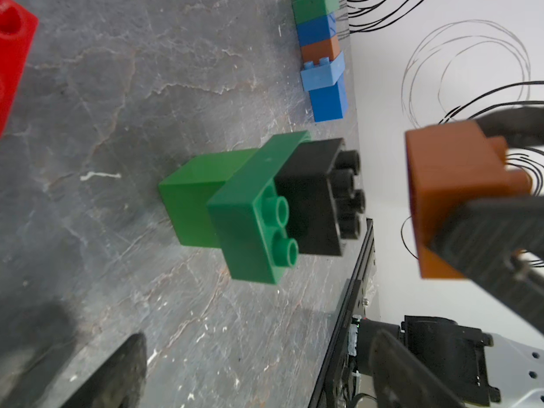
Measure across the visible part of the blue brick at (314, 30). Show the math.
Actual size: about 3.8 cm
Edges: (298, 35), (336, 24)
Size in pixels = sqrt((336 - 298)^2 + (35 - 24)^2) = 40 px
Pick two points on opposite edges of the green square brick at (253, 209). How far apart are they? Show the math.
Actual size: about 5.0 cm
Edges: (246, 280), (261, 147)
Size in pixels = sqrt((261 - 246)^2 + (280 - 147)^2) = 134 px
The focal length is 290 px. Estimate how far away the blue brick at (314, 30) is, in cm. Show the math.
Distance = focal length * actual size / size in pixels = 290 * 3.8 / 40 = 27.6 cm
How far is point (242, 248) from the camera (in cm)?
9.9
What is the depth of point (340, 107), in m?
0.31
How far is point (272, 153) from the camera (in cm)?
12.0
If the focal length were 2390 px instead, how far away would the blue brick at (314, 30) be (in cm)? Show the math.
Distance = focal length * actual size / size in pixels = 2390 * 3.8 / 40 = 227.1 cm
